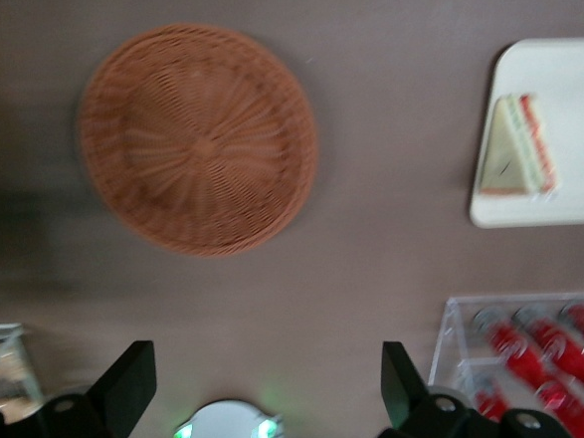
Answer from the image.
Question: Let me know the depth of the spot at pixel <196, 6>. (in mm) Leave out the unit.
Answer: 469

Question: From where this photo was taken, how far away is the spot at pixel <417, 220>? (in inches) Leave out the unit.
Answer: 23.6

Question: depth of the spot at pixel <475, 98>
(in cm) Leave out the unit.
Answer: 52.7

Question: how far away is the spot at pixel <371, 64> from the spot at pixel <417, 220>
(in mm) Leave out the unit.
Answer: 245

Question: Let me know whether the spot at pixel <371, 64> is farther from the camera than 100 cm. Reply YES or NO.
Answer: NO

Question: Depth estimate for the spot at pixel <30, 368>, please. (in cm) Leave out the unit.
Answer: 67.7

